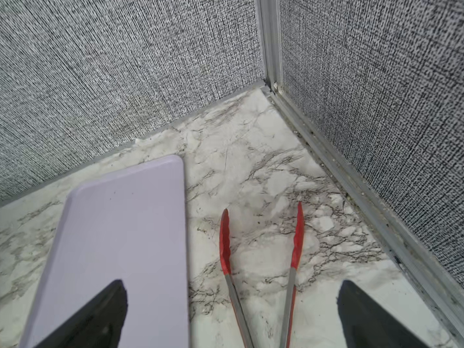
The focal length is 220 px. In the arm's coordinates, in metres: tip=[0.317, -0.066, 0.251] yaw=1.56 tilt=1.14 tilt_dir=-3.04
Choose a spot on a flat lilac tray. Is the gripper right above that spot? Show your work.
Flat lilac tray: pixel (118, 234)
Spot straight below the gripper: (276, 334)
Error right in the picture ≈ -0.277 m
Error up in the picture ≈ 0.144 m
Picture right, in the arm's axes = (cos(yaw), sin(yaw)) = (cos(1.56), sin(1.56)) = (0.011, 1.000)
Picture up, in the arm's axes = (-sin(yaw), cos(yaw)) = (-1.000, 0.011)
Move = error right × picture right + error up × picture up = -0.277 × (0.011, 1.000) + 0.144 × (-1.000, 0.011) = (-0.147, -0.275) m
New position = tip + move = (0.317, -0.066) + (-0.147, -0.275) = (0.170, -0.341) m
Length of the move = √((-0.147)² + (-0.275)²) = 0.312 m
Lined up (within 0.02 m)? 0.312 ≥ 0.02, so no
